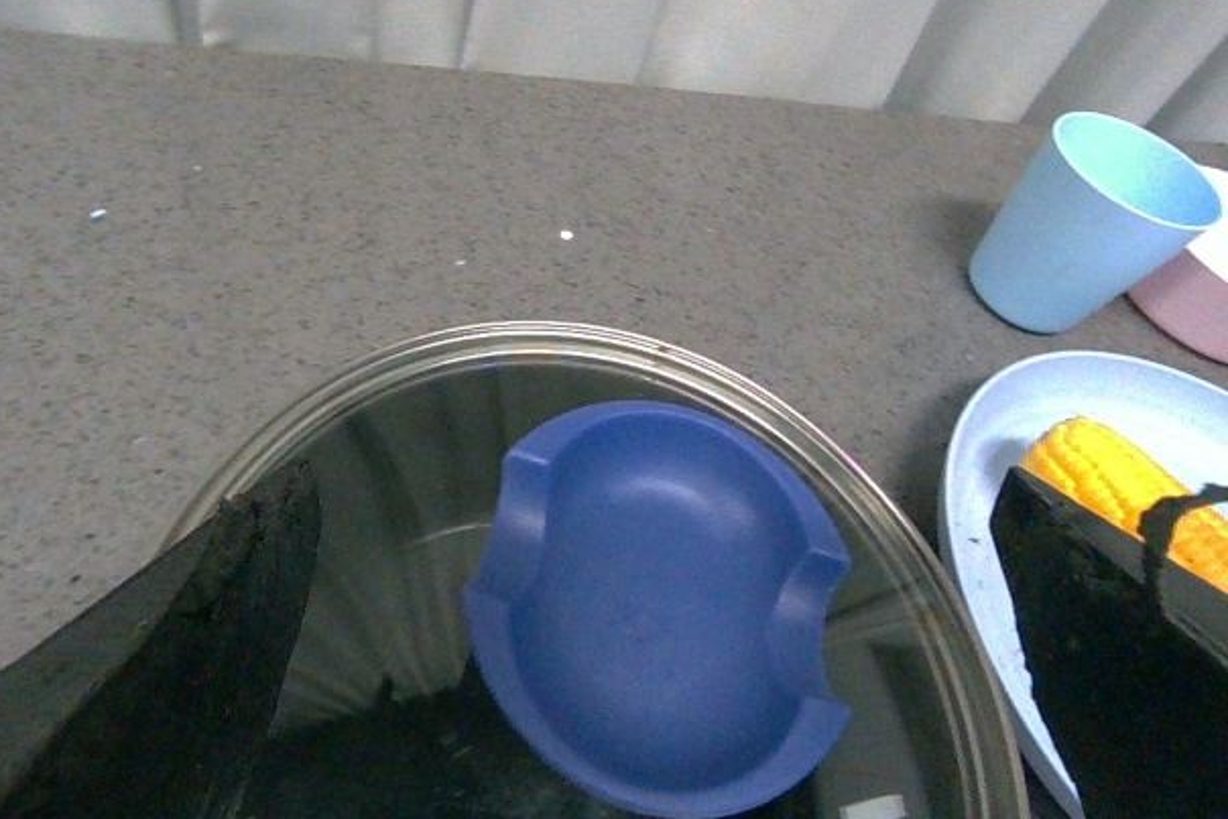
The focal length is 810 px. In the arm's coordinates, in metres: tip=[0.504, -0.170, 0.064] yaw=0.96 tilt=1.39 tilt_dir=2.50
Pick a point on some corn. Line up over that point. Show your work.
Corn: pixel (1080, 454)
Spot straight below the gripper: (613, 598)
Error right in the picture ≈ 0.190 m
Error up in the picture ≈ 0.127 m
Picture right, in the arm's axes = (cos(yaw), sin(yaw)) = (cos(0.96), sin(0.96)) = (0.574, 0.819)
Picture up, in the arm's axes = (-sin(yaw), cos(yaw)) = (-0.819, 0.574)
Move = error right · picture right + error up · picture up = 0.190 · (0.574, 0.819) + 0.127 · (-0.819, 0.574) = (0.005, 0.229) m
Target = tip + move = (0.504, -0.170) + (0.005, 0.229) = (0.509, 0.059) m
Length of the move = √(0.005² + 0.229²) = 0.229 m
Lined up before moving (within 0.02 m)? 0.229 ≥ 0.02, so no
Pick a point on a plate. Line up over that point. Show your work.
Plate: pixel (1168, 411)
Spot straight below the gripper: (613, 598)
Error right in the picture ≈ 0.273 m
Error up in the picture ≈ 0.182 m
Picture right, in the arm's axes = (cos(yaw), sin(yaw)) = (cos(0.96), sin(0.96)) = (0.574, 0.819)
Picture up, in the arm's axes = (-sin(yaw), cos(yaw)) = (-0.819, 0.574)
Move = error right · picture right + error up · picture up = 0.273 · (0.574, 0.819) + 0.182 · (-0.819, 0.574) = (0.008, 0.328) m
Target = tip + move = (0.504, -0.170) + (0.008, 0.328) = (0.512, 0.158) m
Length of the move = √(0.008² + 0.328²) = 0.328 m
Lined up before moving (within 0.02 m)? 0.328 ≥ 0.02, so no
